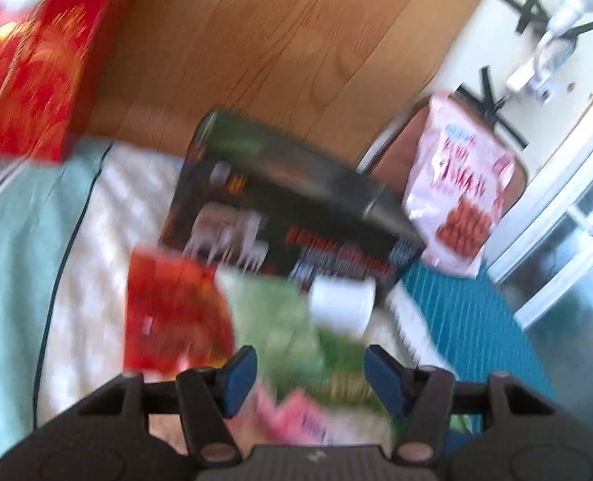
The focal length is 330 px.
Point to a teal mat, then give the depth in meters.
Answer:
(465,321), 0.375 meters

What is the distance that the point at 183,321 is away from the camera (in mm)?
181

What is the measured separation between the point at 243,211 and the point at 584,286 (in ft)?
2.084

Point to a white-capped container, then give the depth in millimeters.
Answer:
(342, 303), 241 millimeters

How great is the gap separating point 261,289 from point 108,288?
0.331 ft

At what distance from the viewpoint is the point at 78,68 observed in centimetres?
19.8

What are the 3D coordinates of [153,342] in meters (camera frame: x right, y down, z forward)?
(-0.078, 0.053, 0.161)

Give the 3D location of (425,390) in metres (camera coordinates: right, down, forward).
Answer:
(0.035, 0.041, 0.080)

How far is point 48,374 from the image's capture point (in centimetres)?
12.2

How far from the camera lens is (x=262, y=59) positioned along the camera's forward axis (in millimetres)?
333

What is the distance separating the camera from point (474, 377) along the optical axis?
30.0 cm

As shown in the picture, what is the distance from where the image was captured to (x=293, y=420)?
15.7 cm

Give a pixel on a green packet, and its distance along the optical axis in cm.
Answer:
(281,326), 20.1 cm

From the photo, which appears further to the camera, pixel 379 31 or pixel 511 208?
pixel 511 208

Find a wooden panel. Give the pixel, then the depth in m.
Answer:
[264, 49], 0.324 m

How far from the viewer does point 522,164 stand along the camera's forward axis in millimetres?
541

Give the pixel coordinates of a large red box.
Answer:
(18, 58)

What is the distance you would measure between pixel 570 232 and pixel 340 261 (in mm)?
619

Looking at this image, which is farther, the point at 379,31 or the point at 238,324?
the point at 379,31

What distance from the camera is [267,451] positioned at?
5.5 centimetres

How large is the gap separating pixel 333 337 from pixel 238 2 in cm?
33.6

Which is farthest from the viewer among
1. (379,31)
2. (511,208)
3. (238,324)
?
(511,208)

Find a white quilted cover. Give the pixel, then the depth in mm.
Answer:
[98,245], 198 mm
